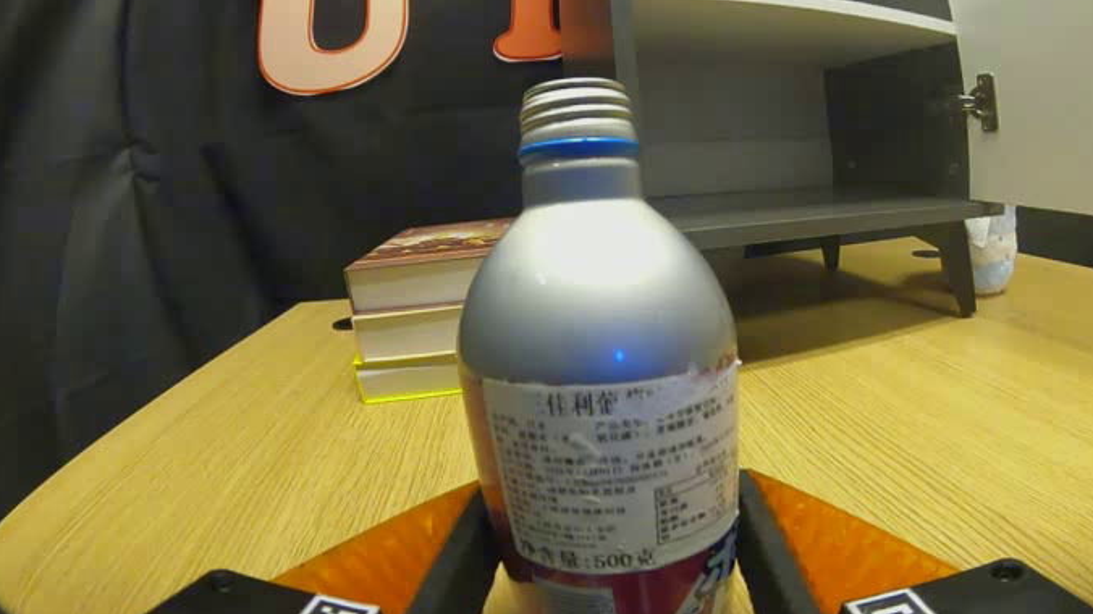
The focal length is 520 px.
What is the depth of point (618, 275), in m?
0.096
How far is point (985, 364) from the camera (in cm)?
34.1
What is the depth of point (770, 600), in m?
0.081
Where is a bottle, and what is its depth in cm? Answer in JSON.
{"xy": [594, 348], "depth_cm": 9.0}
